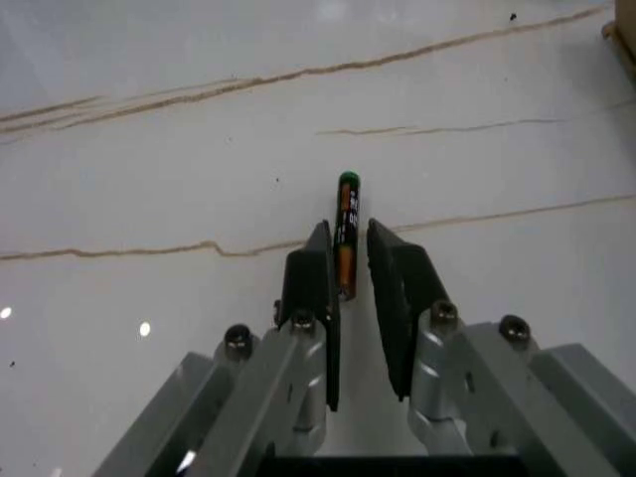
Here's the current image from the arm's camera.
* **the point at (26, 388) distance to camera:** 10.6 centimeters
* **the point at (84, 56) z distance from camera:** 20.8 centimeters
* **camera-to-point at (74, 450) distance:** 9.6 centimeters
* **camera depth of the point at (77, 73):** 20.0 centimeters
